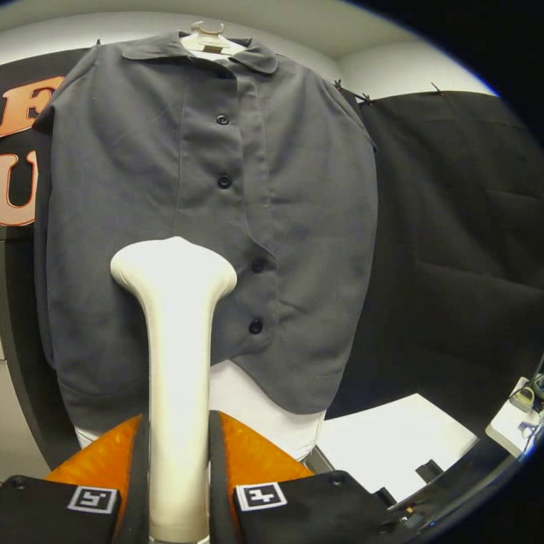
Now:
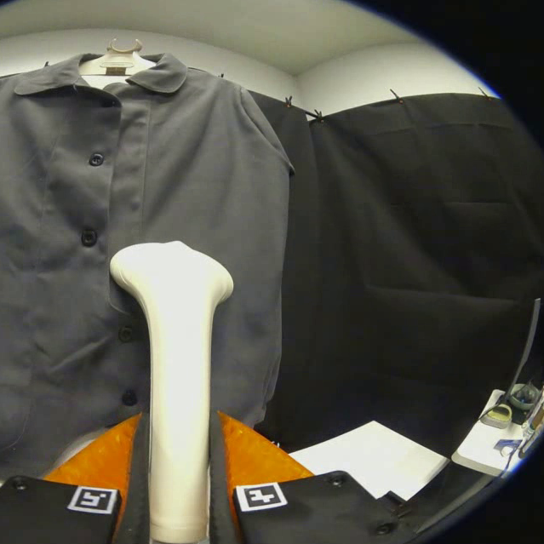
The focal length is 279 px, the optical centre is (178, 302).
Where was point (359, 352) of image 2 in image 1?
[408, 327]
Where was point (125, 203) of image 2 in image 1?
[252, 155]
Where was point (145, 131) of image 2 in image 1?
[256, 102]
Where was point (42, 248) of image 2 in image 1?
[181, 187]
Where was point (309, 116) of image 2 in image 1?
[358, 98]
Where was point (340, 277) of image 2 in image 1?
[393, 253]
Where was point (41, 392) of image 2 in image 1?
hidden
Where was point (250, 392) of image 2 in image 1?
[345, 332]
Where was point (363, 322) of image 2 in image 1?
[413, 298]
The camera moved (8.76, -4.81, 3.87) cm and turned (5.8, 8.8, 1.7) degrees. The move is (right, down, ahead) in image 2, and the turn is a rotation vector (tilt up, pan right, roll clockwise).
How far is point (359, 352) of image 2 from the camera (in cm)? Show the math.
Same point in image 1: (408, 327)
Lens distortion: too large to triangulate
Depth ≈ 99.2 cm
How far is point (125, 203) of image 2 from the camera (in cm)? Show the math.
Same point in image 1: (252, 155)
Lens distortion: too large to triangulate
Depth ≈ 25.2 cm
